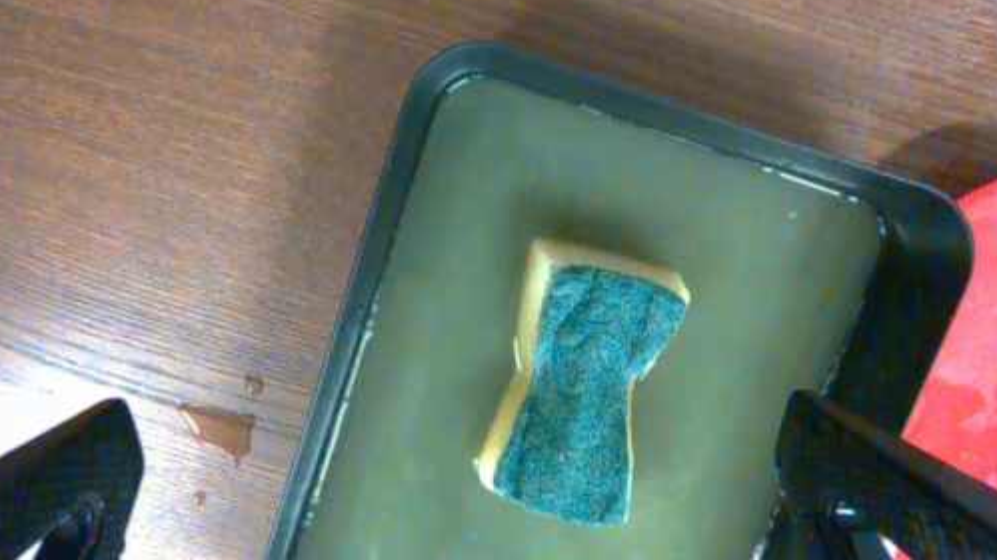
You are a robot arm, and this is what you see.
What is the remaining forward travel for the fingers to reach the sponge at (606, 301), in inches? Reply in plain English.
The sponge at (606, 301): 4.3 inches.
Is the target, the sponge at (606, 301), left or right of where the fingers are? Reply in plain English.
Right.
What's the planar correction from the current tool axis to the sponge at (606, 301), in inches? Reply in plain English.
It's 1.9 inches to the right and 2.1 inches down in the gripper's frame.
